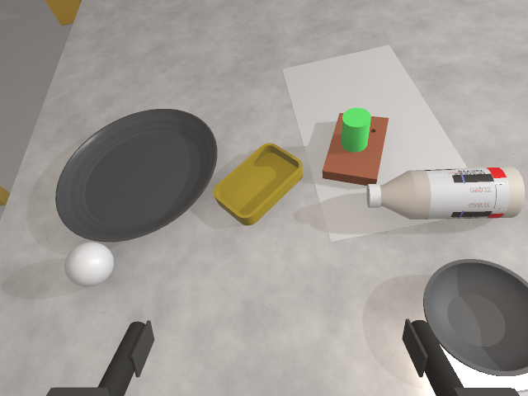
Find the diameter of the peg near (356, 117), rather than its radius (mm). 37mm.
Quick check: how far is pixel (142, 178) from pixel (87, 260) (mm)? 164mm.
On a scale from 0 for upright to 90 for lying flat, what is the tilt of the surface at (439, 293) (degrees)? 55 deg.
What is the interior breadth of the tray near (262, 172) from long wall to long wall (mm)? 69mm.
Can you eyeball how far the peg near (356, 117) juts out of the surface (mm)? 50mm.
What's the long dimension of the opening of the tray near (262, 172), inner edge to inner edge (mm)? 114mm.
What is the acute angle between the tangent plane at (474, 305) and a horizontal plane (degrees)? 0 deg.
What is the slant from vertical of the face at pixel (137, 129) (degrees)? 63 deg.
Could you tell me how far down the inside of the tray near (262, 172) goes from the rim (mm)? 16mm.
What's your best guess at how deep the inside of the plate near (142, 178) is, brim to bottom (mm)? 21mm.
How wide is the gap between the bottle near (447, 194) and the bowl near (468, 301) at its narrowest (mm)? 53mm.
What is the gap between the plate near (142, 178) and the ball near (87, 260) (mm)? 4mm.
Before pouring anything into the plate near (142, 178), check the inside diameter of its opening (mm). 254mm.
